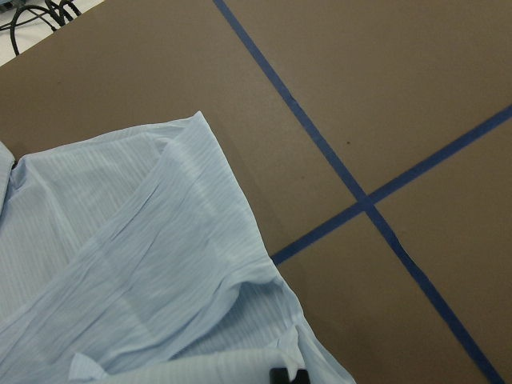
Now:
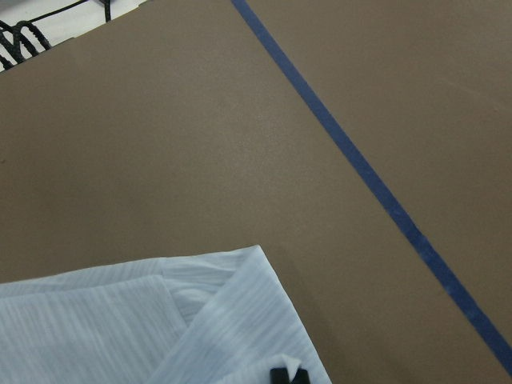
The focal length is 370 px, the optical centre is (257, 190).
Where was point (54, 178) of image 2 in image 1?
[88, 88]
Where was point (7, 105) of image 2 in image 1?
[59, 50]
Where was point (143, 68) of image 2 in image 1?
[138, 20]
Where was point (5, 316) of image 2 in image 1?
[66, 159]
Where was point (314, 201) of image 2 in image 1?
[235, 87]
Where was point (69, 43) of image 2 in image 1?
[93, 10]
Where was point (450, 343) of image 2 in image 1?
[302, 153]
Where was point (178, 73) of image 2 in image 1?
[158, 21]
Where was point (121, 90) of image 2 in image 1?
[125, 35]
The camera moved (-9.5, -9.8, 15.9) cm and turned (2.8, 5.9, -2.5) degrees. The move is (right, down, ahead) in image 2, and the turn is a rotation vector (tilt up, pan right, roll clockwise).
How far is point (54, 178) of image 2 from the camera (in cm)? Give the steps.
In image 1: (88, 88)
Lens distortion: small
With the camera's turn undone = (88, 88) rotated by (-2.8, -5.9, 2.5) degrees = (47, 94)
Parallax in y = 94 − 178 = -84 px
Pixels from centre = 94 − 190 = -96 px
Depth = (focal length × move down − pixels from centre × move ahead) / parallax = (370 × (-9.8) − (-96) × 15.9) / (-84) = (-3626 − (-1526.4)) / (-84) = -2099.6 / (-84) = 25.0 cm
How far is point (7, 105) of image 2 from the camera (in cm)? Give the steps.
In image 1: (59, 50)
Lens distortion: small
With the camera's turn undone = (59, 50) rotated by (-2.8, -5.9, 2.5) degrees = (18, 53)
Parallax in y = 53 − 105 = -52 px
Pixels from centre = 53 − 190 = -137 px
Depth = (focal length × move down − pixels from centre × move ahead) / parallax = (370 × (-9.8) − (-137) × 15.9) / (-52) = (-3626 − (-2178.3)) / (-52) = -1447.7 / (-52) = 27.8 cm
